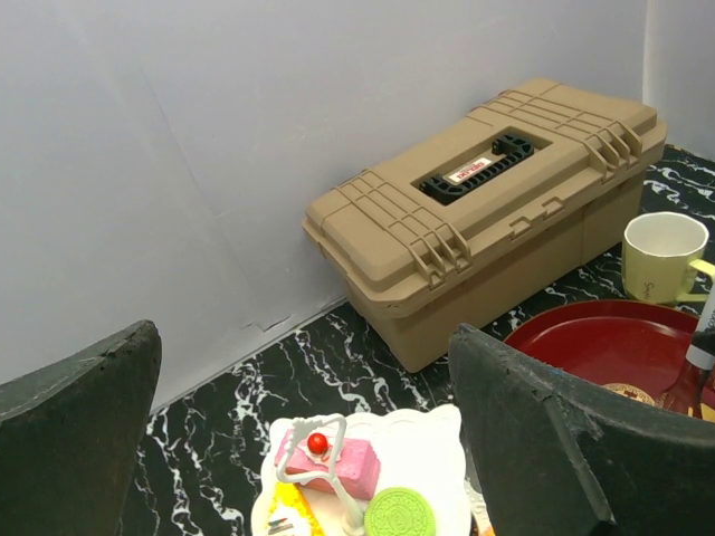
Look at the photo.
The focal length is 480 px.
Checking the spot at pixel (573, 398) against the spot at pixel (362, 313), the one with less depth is the spot at pixel (573, 398).
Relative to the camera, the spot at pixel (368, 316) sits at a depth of 29 inches.
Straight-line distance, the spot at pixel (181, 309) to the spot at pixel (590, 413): 29 inches.
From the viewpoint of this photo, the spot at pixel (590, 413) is 3 inches away.
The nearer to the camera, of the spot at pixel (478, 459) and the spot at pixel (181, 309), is the spot at pixel (478, 459).
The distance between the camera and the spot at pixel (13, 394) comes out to 3 inches.
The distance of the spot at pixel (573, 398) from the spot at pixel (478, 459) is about 2 inches.
